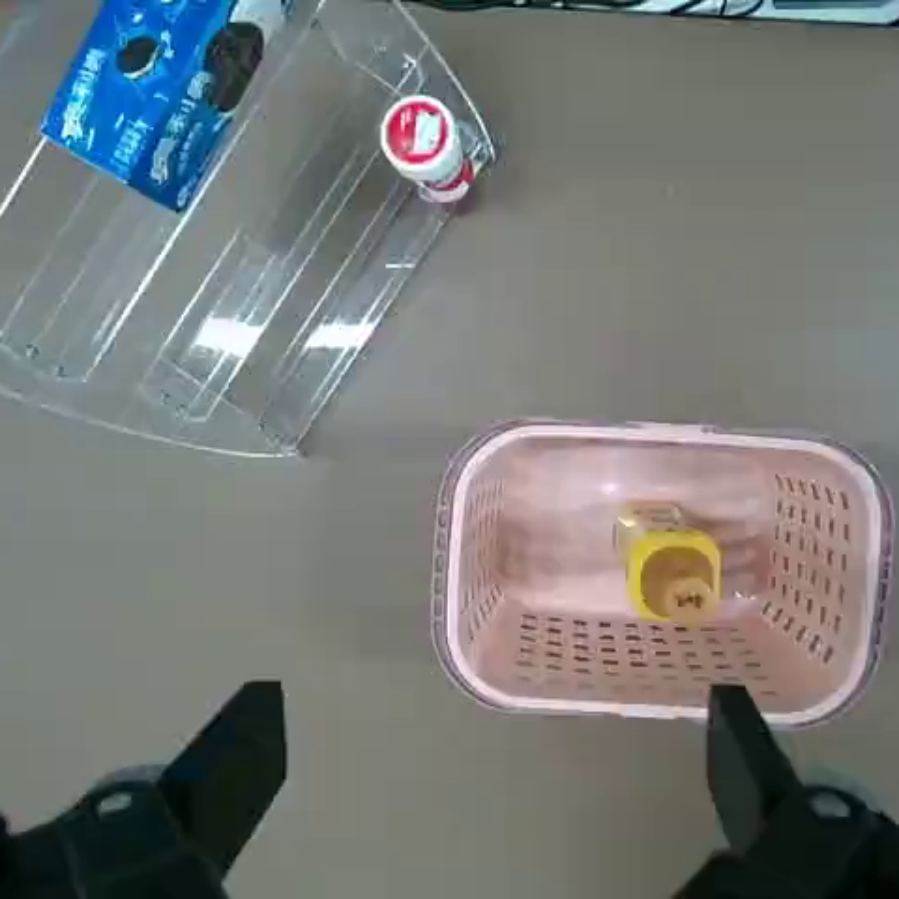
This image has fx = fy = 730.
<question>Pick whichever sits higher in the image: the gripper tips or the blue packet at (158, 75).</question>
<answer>In the image, the blue packet at (158, 75) appears higher than the gripper tips.</answer>
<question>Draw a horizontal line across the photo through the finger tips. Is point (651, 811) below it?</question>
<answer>Yes.</answer>
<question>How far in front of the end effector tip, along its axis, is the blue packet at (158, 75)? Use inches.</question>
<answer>Roughly 9.8 in ahead of the tips.</answer>
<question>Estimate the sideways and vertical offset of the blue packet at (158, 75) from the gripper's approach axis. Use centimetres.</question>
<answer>It's 19.6 cm left and 22.3 cm up.</answer>
